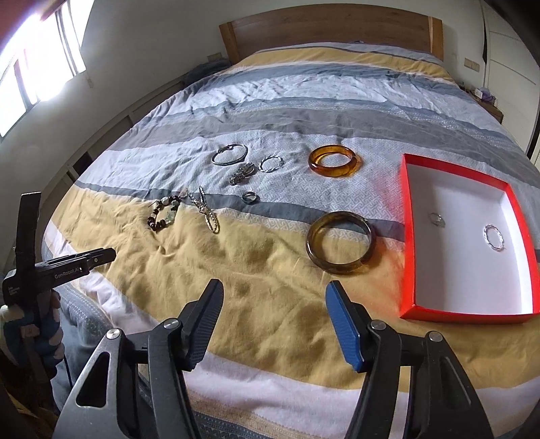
Q1. Estimate the distance between the camera and the brooch at [241, 175]. Use m.
A1. 0.318

Q2. dist the point at [409, 222] to the red box at [408, 236]? Use m.
A2. 0.015

Q3. Out of the point at [133, 176] and the point at [389, 313], which one is the farther away?
A3. point at [133, 176]

Q4. Which is nearer to the camera, would you say: the point at [349, 207] or the red box at [408, 236]?
A4. red box at [408, 236]

